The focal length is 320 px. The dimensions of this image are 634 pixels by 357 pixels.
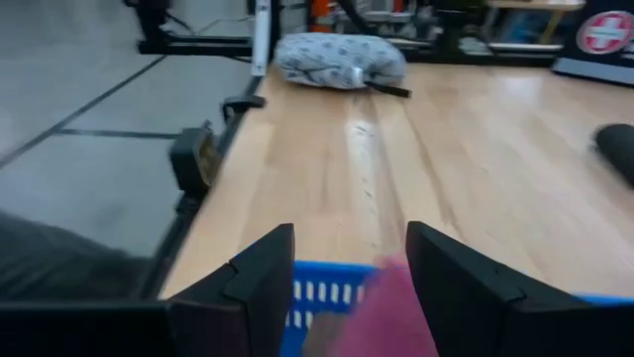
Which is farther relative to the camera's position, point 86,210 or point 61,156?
point 61,156

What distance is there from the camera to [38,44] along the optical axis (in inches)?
135.08

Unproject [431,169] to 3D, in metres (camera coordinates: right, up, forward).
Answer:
(0.124, 0.012, 0.352)

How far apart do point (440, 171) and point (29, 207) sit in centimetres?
191.2

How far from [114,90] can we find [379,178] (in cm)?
295.5

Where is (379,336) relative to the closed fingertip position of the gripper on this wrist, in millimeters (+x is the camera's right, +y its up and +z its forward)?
(17, -51, 33)

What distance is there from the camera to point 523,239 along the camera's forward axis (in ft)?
0.89

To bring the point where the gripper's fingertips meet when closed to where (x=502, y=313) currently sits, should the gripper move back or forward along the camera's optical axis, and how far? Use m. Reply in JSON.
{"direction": "back", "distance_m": 0.051}

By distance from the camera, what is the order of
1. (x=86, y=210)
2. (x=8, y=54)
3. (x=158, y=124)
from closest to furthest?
(x=86, y=210) → (x=158, y=124) → (x=8, y=54)

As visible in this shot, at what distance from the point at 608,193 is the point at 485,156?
0.12 meters

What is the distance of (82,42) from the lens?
354.3cm

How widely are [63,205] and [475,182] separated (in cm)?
182.5

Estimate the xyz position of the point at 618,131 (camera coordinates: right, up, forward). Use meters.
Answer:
(0.354, 0.057, 0.374)

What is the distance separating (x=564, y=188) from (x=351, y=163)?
222mm

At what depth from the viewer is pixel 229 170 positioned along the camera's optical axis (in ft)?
1.12

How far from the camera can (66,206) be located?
59.49 inches

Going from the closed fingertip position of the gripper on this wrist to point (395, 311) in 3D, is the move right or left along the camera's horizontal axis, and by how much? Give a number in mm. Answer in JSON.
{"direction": "right", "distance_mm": 24}

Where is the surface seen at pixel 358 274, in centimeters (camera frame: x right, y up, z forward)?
(2.2, -5.2, 17.7)

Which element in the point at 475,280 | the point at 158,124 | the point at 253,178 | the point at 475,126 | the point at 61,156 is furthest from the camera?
the point at 158,124

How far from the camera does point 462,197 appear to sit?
1.030 ft

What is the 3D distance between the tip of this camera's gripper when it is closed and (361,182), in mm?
223

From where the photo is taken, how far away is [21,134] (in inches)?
78.79

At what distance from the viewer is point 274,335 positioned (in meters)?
0.08

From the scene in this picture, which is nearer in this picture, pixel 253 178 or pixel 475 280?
pixel 475 280

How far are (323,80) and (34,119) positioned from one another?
256.1 centimetres

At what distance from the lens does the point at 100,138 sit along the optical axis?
2010mm
